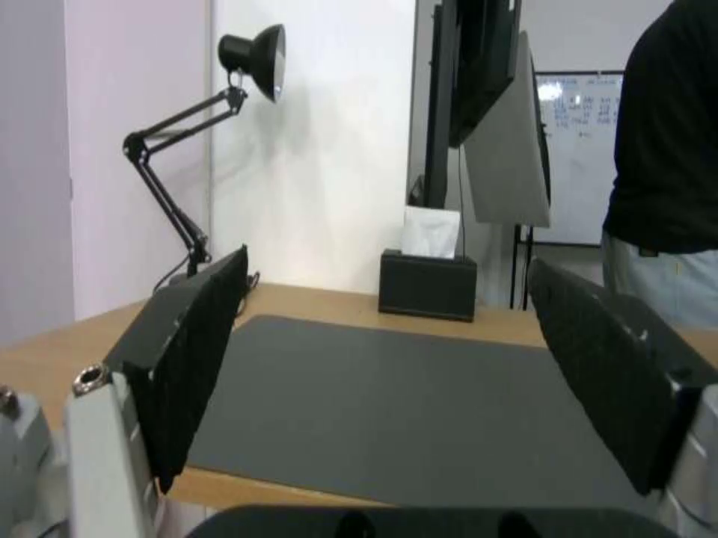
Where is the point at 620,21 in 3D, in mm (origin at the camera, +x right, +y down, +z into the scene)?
(1921, -1376, 2632)

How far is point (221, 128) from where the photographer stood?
94.5 centimetres

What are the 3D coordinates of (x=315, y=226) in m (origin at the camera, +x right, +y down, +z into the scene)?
(-0.105, -0.088, 0.928)

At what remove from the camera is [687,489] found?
0.242 ft

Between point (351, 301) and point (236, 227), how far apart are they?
1.176ft

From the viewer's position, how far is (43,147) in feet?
2.954

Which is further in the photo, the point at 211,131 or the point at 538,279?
the point at 211,131

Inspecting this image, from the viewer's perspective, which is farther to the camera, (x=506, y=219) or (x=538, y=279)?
(x=506, y=219)

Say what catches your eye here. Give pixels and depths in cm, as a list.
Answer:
- lamp (254, 52): 74.2 cm
- tissue box (427, 285): 74.5 cm

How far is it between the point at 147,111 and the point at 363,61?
56.5cm

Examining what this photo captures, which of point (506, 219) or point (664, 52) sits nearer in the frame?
point (664, 52)

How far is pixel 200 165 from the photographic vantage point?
93.0 centimetres

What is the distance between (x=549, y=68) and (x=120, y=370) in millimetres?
3291

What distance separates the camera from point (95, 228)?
991 mm

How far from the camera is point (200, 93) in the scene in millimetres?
916

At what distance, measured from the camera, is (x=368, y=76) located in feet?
2.869

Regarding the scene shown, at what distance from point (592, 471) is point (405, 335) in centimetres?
33.7

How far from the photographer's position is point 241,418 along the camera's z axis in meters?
0.370
